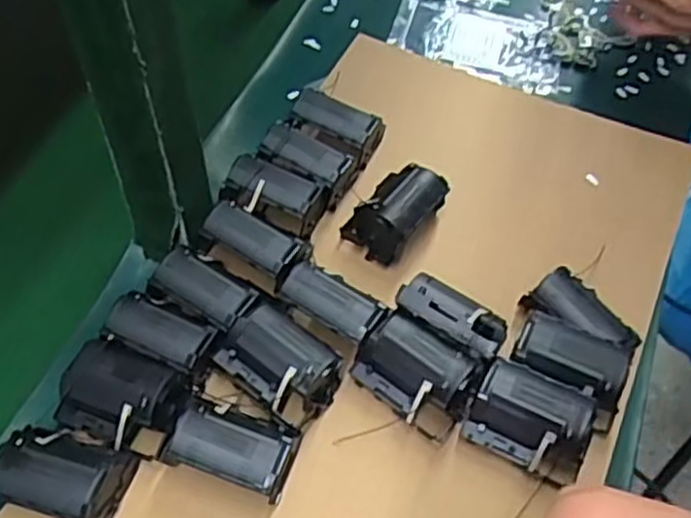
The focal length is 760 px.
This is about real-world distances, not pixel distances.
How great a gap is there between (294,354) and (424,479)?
10.7cm

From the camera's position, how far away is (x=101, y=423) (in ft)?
1.45

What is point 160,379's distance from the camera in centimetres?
43.4

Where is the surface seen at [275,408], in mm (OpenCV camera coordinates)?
(-42, 89, 447)

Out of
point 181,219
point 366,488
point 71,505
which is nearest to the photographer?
point 71,505

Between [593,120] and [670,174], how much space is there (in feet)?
0.24

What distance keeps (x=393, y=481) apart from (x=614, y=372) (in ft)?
0.48

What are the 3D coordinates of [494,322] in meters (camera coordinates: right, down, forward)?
(0.092, 0.039, 0.470)

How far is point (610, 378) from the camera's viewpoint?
1.472 feet

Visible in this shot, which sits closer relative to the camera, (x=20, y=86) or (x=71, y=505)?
(x=71, y=505)

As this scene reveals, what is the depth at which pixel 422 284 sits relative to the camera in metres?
0.48

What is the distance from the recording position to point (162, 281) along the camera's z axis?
1.553 feet

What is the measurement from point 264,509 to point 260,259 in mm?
156

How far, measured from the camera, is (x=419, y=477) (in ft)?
1.48

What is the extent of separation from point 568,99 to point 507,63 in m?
0.07

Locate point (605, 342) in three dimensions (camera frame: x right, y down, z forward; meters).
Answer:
(0.157, 0.051, 0.462)

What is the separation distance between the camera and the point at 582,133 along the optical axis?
0.62m

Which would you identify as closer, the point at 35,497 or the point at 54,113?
the point at 35,497

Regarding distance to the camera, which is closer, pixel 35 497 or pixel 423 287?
pixel 35 497

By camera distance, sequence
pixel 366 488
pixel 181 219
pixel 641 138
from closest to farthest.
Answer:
pixel 366 488
pixel 181 219
pixel 641 138

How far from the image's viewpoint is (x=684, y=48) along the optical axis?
2.235 ft

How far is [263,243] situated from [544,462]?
8.61 inches

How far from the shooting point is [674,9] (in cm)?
60.4
